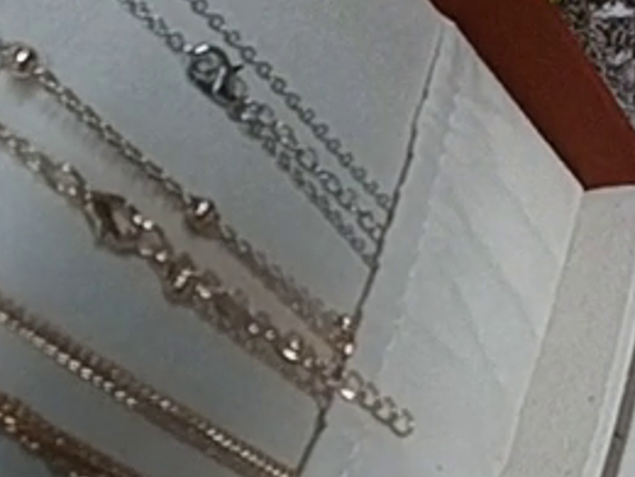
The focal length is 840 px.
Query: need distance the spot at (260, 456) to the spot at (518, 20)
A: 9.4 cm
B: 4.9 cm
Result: A
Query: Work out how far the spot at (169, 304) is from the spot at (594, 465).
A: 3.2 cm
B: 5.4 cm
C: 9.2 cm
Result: C
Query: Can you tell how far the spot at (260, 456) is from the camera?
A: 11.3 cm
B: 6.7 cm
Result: A
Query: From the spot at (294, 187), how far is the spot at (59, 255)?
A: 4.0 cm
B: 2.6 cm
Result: A
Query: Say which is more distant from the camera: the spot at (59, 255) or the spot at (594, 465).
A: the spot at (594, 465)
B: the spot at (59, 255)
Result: A
